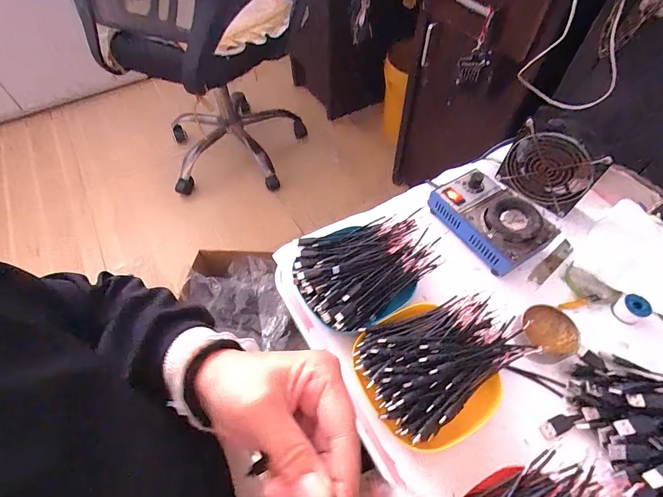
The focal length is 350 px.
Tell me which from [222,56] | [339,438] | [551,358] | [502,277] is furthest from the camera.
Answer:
[222,56]

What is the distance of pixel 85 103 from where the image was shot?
1.409m

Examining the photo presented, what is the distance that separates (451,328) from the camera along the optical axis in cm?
37.4

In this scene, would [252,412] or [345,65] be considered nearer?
[252,412]

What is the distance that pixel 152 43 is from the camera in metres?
0.893

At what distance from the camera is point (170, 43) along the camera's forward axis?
2.837 ft

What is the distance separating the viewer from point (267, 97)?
146.0 centimetres

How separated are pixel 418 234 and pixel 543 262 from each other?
7.22 inches

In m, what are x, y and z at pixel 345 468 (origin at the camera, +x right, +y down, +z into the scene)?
(0.007, 0.114, 0.180)

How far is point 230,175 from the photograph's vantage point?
1.331m

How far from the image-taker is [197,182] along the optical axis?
1.361 metres

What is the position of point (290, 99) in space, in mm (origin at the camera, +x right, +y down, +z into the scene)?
(-176, -637, 1474)

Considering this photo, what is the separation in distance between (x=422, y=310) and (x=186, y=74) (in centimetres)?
96.8

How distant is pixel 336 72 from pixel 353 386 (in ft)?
4.258

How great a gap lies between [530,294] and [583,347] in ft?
0.264

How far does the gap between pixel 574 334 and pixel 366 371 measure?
25.0 centimetres

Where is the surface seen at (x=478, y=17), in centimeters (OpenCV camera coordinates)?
(29.3, -46.2, 69.2)

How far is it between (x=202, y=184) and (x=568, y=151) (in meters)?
1.229

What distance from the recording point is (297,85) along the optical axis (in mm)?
1399

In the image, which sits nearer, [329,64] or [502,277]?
[502,277]

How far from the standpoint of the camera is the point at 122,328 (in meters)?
0.265

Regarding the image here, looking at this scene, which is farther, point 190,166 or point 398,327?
point 190,166

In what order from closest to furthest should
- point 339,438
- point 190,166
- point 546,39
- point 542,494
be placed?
point 339,438 → point 542,494 → point 546,39 → point 190,166
